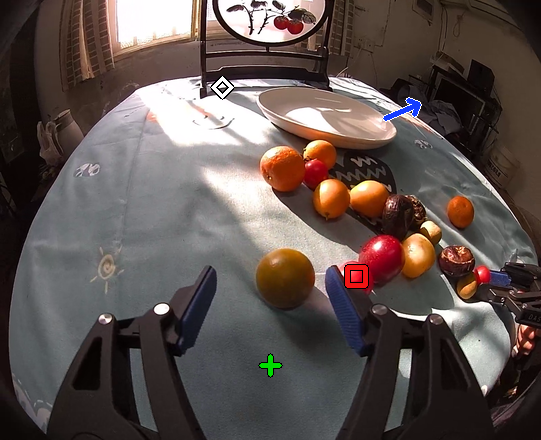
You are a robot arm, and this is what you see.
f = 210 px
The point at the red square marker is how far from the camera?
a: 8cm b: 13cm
b
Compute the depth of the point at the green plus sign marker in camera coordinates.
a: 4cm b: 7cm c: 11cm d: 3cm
c
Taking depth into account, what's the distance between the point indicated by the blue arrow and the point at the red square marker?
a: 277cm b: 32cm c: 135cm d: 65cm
c
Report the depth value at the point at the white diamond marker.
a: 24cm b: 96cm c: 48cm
c
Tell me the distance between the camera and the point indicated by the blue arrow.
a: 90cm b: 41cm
a
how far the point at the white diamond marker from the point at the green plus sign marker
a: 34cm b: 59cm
b
